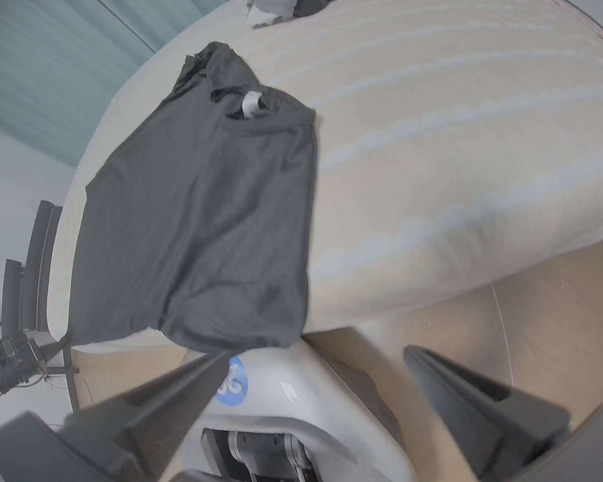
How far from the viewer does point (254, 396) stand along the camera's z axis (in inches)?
11.51

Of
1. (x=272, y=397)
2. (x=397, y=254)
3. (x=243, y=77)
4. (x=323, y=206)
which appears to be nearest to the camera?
(x=397, y=254)

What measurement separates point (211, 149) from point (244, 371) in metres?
0.34

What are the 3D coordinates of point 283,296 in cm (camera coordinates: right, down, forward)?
(-1.4, 4.0, 14.8)

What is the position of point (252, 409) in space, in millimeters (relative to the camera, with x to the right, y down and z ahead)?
(-86, 285, 289)

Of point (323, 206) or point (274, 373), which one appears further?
point (274, 373)

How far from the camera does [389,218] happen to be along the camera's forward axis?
0.433ft

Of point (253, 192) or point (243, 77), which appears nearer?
point (253, 192)

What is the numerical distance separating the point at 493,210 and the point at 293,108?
0.628ft

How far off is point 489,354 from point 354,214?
0.56 metres

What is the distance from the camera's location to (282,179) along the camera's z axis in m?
0.17

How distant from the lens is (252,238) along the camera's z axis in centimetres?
16.1

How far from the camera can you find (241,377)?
0.31 m

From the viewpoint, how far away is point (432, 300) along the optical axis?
0.490 ft

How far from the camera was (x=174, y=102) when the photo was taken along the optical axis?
0.32m

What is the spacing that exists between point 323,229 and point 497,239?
0.13 meters

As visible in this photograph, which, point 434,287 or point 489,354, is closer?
point 434,287

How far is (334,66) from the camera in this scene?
19.3 cm

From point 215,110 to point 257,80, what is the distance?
6.9 centimetres

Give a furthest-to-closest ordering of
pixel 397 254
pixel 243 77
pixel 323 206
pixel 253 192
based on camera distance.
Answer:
pixel 243 77
pixel 253 192
pixel 323 206
pixel 397 254

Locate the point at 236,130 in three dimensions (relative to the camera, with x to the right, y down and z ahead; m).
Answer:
(-0.074, -0.124, 0.215)

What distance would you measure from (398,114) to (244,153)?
145 millimetres

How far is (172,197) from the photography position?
0.23 m
